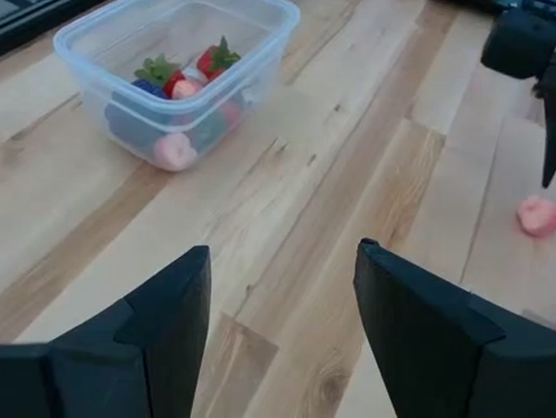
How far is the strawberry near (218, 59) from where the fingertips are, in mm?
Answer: I estimate 312 mm.
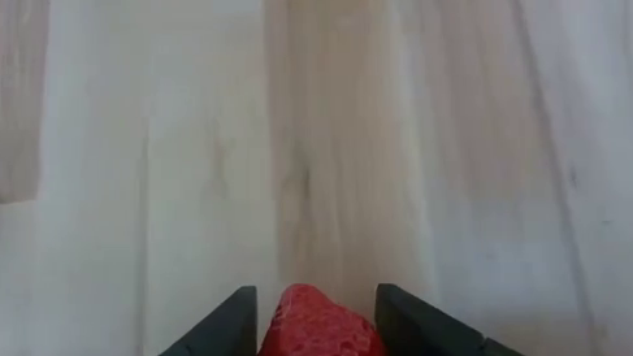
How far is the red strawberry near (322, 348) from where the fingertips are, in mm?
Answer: I estimate 21 mm.
